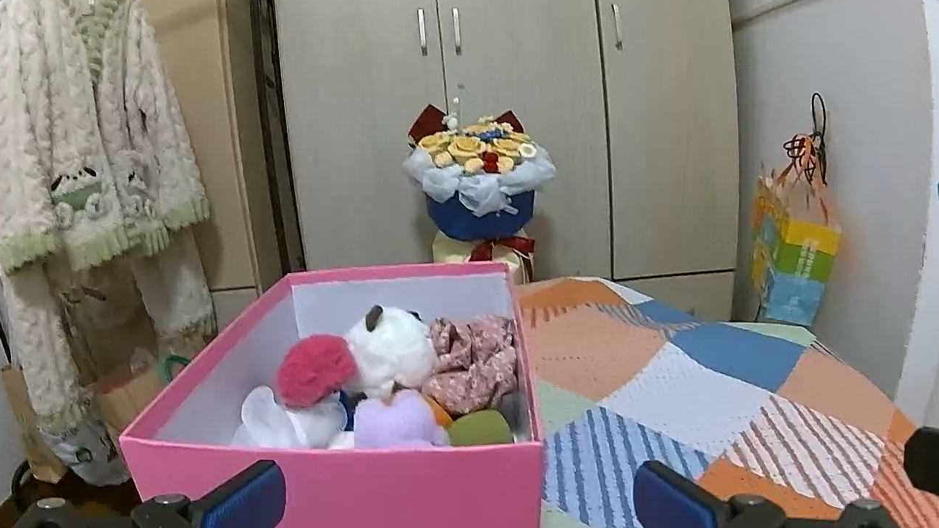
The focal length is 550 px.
Would turning the camera right reduce the error in centring the red pompom at (315, 369)?
A. no B. yes
Answer:
A.
In the camera's image, would moving the floral scrunchie at (477, 355) straight to the left head it toward the red pompom at (315, 369)?
A. yes B. no
Answer:
A.
